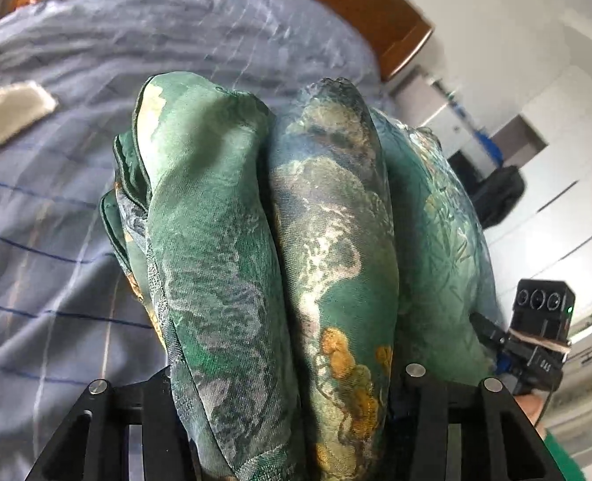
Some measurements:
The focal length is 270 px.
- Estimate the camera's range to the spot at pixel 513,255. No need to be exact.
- 169 centimeters.
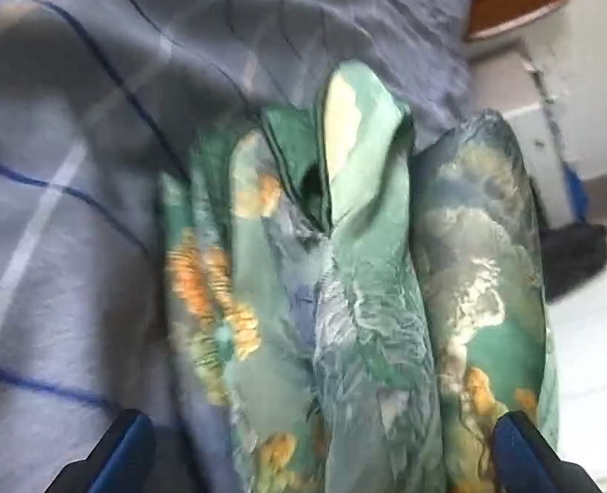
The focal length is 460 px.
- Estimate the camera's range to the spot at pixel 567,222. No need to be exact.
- 212 centimeters.
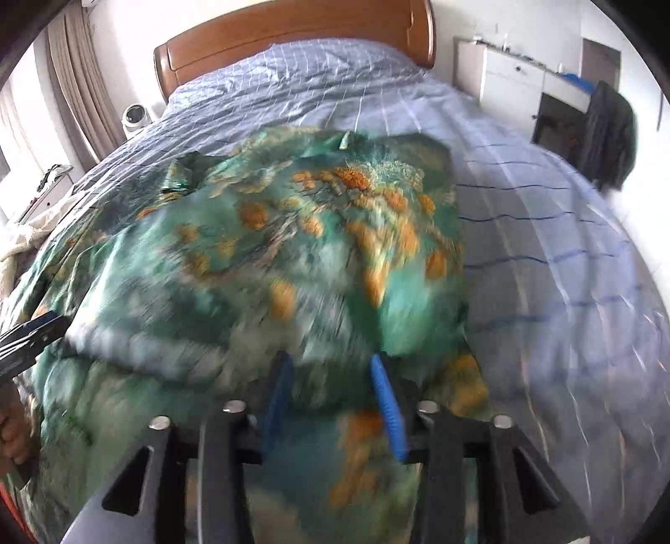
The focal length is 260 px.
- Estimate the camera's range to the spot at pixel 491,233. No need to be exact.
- 18 centimeters.
